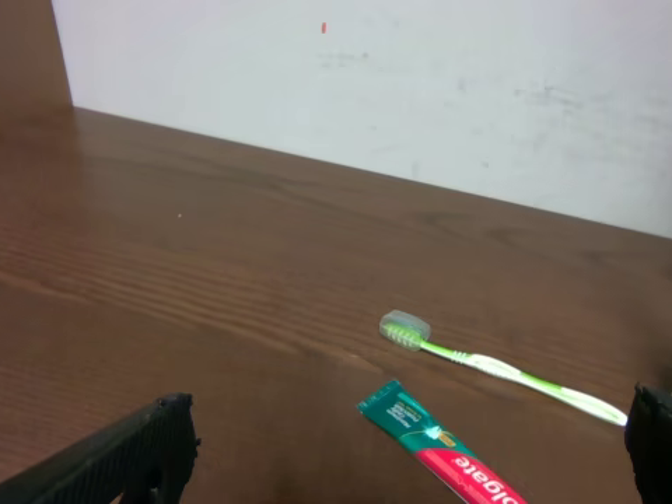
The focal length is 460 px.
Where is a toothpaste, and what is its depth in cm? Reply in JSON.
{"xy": [391, 408], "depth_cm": 29.1}
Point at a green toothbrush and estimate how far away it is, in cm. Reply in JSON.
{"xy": [403, 328], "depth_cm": 35.5}
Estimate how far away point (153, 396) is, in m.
0.278
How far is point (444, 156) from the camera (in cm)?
60.4
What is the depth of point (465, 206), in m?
0.587
